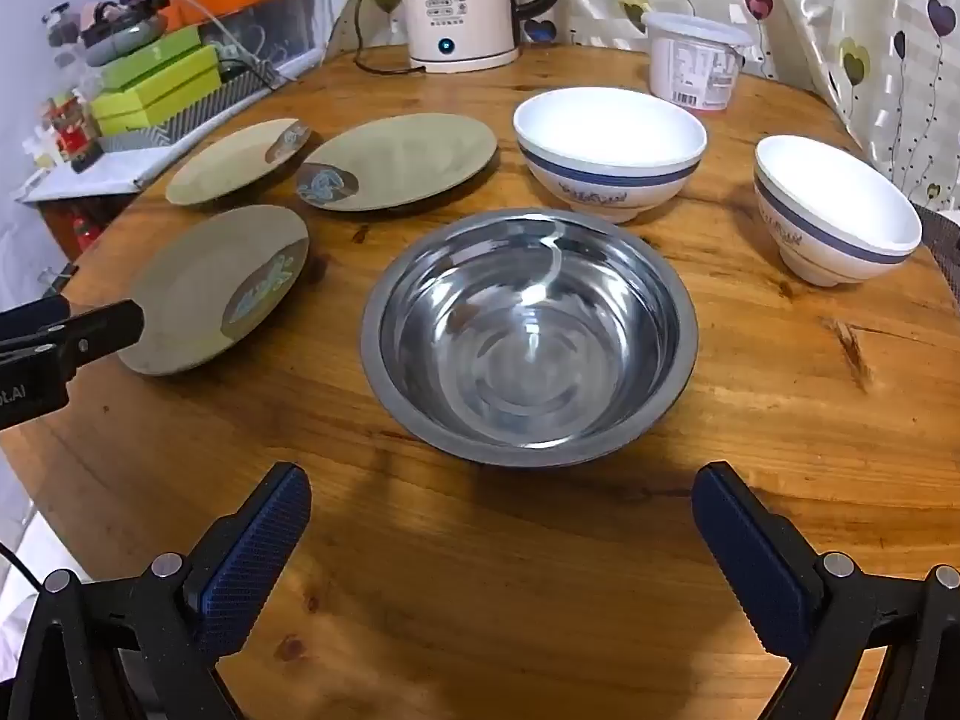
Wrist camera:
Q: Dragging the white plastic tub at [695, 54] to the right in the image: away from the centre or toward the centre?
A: Away from the centre.
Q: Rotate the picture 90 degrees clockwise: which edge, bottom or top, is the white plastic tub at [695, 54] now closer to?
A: Bottom.
